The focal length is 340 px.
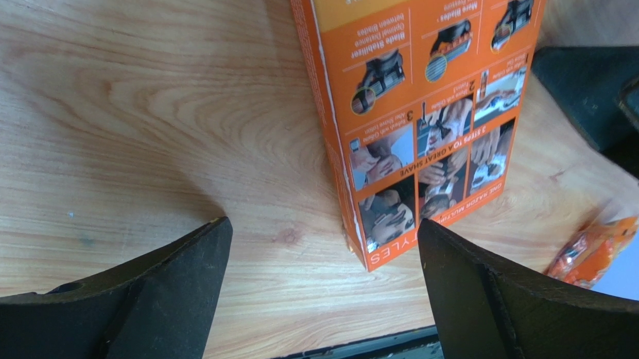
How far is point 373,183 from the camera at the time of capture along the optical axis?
0.470 ft

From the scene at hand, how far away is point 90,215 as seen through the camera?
12.3 centimetres

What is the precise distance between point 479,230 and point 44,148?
29.3 cm

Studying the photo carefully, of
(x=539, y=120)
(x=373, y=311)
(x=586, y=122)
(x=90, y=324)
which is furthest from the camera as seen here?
(x=373, y=311)

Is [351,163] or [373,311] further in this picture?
[373,311]

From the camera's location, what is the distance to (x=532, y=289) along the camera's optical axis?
72 millimetres

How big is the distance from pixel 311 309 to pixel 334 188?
0.10 metres

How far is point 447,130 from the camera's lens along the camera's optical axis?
14.6 cm

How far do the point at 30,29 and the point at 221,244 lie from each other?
0.09 m

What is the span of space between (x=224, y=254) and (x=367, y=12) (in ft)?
0.35

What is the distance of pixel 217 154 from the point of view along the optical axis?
132 millimetres

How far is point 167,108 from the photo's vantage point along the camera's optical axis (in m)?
0.11

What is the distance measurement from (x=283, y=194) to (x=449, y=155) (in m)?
0.08

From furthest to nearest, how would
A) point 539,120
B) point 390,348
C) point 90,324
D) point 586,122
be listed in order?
1. point 390,348
2. point 539,120
3. point 586,122
4. point 90,324

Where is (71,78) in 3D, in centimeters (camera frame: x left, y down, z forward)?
(7.2, -2.9, 9.8)

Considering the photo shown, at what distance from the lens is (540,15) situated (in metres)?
0.13

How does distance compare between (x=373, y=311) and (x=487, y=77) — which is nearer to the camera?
(x=487, y=77)

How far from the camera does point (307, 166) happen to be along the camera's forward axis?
0.516 feet

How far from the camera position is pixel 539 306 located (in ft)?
0.21

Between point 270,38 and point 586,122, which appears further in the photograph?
point 586,122

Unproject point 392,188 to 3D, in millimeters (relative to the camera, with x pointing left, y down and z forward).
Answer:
(-33, 4, 150)

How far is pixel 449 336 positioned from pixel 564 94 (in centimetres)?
16.3

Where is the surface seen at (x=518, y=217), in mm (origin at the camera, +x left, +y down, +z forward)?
(-188, 36, 310)
